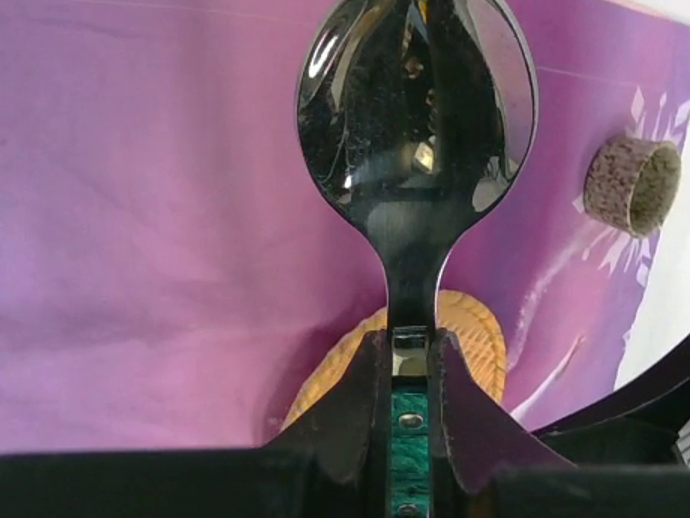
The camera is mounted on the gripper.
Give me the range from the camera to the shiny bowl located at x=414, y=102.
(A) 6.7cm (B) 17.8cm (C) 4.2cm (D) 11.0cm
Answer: D
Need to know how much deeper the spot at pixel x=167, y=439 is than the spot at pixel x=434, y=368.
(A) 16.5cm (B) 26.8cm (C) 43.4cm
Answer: A
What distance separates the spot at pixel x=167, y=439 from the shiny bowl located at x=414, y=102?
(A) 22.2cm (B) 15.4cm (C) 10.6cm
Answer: A
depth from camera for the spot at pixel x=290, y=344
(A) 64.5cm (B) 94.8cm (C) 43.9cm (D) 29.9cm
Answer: D
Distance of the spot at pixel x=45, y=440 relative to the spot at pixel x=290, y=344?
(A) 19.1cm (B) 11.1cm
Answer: B
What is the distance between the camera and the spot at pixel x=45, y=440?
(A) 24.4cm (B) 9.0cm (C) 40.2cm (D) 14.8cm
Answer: A
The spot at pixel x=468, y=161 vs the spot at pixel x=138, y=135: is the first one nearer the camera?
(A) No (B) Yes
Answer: B
